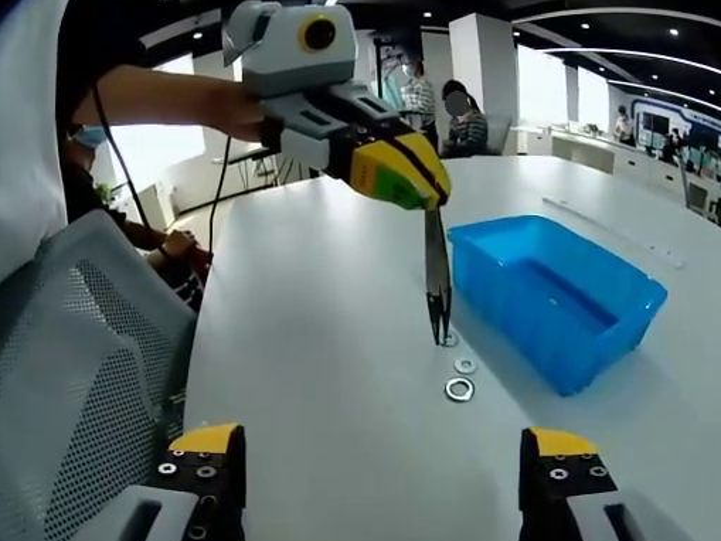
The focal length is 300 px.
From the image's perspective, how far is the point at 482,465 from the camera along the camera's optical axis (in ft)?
0.397

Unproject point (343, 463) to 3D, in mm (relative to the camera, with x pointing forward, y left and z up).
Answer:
(135, 11, -102)

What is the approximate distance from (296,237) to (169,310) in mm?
211

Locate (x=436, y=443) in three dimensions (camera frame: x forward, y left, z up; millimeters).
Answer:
(138, -40, -93)

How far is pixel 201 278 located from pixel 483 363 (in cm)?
87.7

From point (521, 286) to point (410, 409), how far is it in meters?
0.105

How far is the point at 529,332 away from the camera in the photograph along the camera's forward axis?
0.565ft

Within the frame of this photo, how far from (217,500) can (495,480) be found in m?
0.128

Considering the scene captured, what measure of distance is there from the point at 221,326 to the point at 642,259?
508mm

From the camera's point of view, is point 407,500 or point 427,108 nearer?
point 407,500

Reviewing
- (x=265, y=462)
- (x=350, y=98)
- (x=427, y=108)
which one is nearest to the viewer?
(x=265, y=462)

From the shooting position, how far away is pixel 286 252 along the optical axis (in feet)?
1.248

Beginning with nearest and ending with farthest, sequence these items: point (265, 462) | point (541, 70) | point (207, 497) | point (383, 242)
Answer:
point (207, 497)
point (265, 462)
point (383, 242)
point (541, 70)

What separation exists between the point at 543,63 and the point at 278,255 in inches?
227.36

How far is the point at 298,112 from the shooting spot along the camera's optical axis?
6.40 inches

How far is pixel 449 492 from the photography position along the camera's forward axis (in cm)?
11.2

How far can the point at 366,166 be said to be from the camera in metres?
0.145

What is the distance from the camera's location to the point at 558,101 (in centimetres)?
383.0

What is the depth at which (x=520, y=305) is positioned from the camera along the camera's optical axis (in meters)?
0.177

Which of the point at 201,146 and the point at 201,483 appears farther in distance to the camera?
the point at 201,146

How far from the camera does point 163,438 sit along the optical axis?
6.38 inches

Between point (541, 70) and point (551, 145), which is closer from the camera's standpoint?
point (551, 145)

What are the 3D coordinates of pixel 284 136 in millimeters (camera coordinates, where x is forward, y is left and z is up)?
(161, 46, 79)
